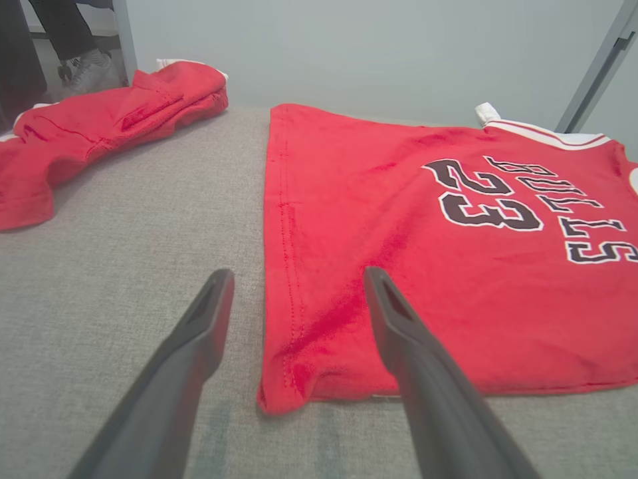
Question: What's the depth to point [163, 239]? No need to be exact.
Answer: around 0.21 m

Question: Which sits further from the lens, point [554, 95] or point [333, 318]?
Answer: point [554, 95]

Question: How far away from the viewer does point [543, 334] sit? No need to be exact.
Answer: around 0.19 m

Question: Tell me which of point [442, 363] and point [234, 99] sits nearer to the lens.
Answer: point [442, 363]

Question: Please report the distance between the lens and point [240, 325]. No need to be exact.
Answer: around 0.17 m

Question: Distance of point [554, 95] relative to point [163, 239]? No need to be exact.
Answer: around 0.85 m

